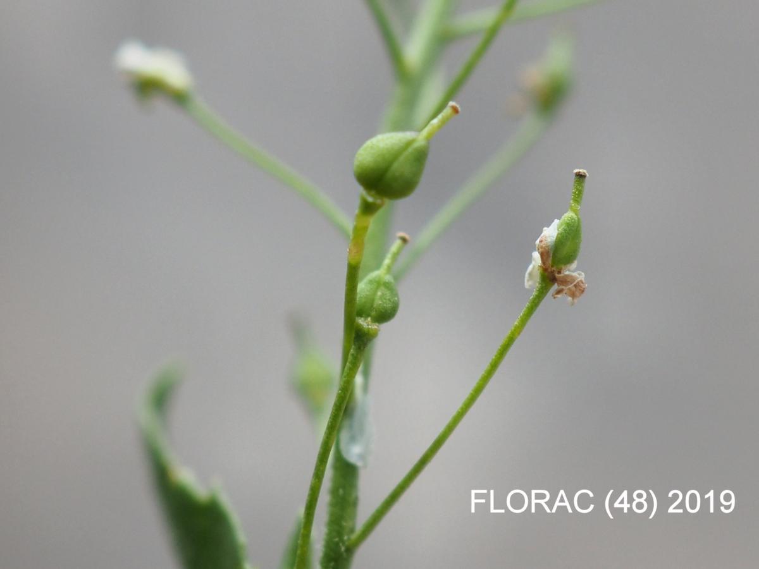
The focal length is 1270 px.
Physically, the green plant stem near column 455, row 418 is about 10 mm in length.
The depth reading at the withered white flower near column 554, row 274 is 41 mm.
